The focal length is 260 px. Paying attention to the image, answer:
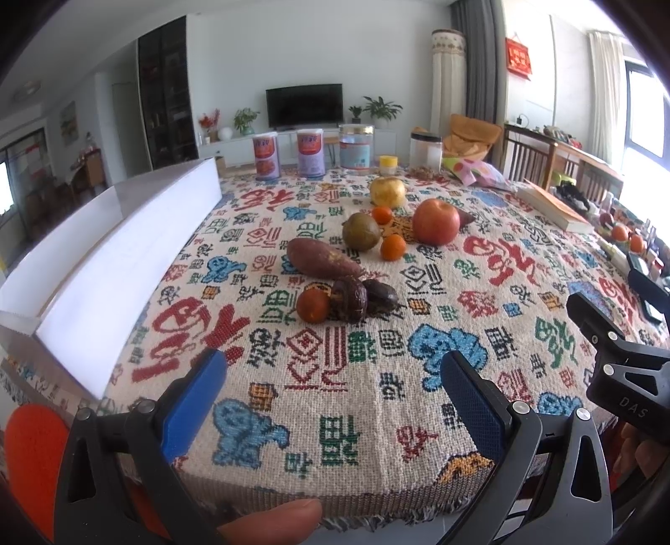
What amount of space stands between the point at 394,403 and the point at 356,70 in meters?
3.178

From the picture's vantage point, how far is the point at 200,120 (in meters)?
2.434

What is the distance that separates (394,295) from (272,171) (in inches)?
20.06

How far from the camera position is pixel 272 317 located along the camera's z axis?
0.806 feet

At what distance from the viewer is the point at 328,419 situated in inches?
6.44

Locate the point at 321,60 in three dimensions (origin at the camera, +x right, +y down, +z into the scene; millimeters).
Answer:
(-108, -2442, 2150)

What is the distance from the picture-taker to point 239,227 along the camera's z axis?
405mm

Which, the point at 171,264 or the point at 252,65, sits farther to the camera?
the point at 252,65

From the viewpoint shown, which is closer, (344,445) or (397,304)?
(344,445)

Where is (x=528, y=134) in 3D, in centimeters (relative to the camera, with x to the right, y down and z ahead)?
(172.4, -124.9, 150.0)

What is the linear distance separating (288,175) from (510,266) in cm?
56.1

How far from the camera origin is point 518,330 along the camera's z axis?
21.1 centimetres

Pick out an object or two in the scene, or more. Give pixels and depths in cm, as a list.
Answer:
- long white box [126,259]: 22.4 cm
- table [377,398]: 17.4 cm

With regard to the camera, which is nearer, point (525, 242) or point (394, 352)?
point (394, 352)

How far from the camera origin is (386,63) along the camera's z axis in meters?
2.140

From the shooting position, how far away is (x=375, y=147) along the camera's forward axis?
2.671m

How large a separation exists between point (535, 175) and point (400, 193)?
2072mm

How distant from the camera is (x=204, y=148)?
2.594 metres
